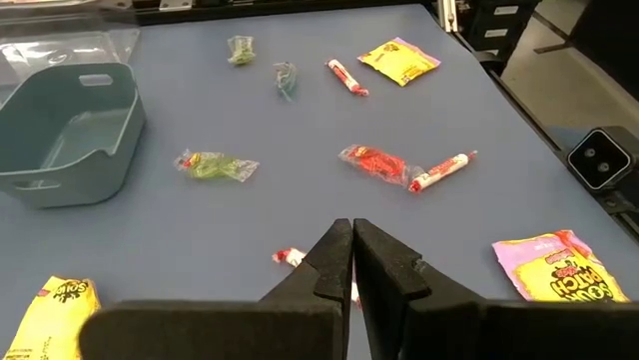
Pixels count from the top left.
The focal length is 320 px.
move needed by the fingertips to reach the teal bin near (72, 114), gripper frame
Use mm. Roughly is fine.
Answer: Left: 290 mm; up: 6 mm; forward: 265 mm.
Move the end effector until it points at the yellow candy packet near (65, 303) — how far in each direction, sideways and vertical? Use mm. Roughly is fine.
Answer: Left: 180 mm; down: 92 mm.
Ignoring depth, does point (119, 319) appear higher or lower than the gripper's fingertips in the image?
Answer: Lower.
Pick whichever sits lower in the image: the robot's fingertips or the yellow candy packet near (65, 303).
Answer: The yellow candy packet near (65, 303).
